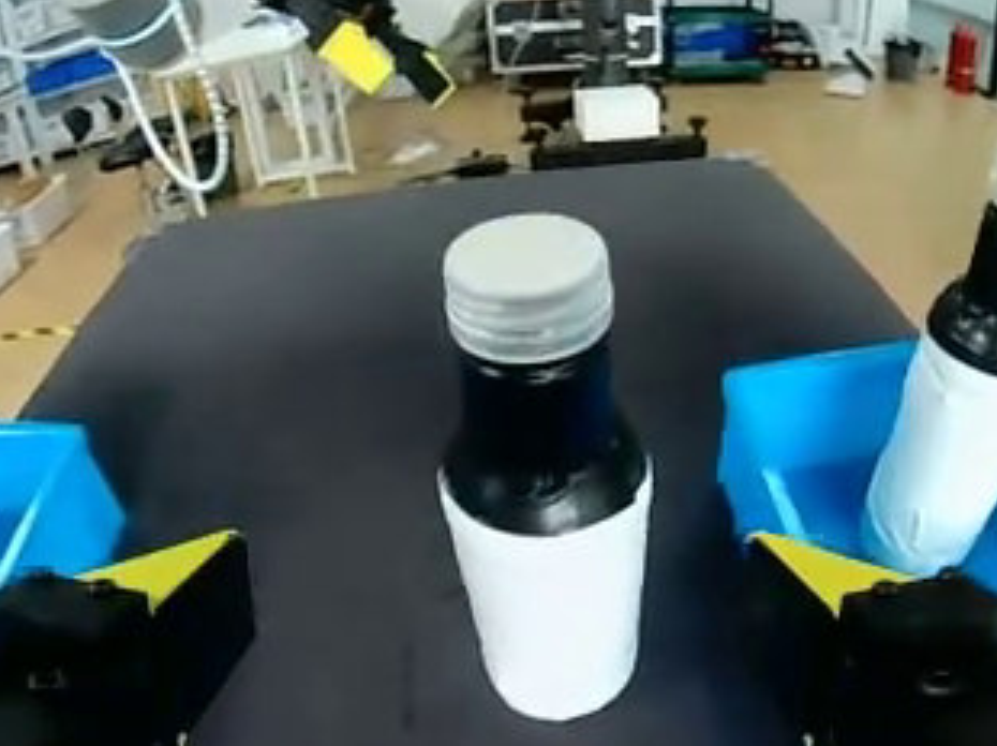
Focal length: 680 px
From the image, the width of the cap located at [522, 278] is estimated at 4 cm.
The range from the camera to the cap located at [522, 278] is 15 cm.
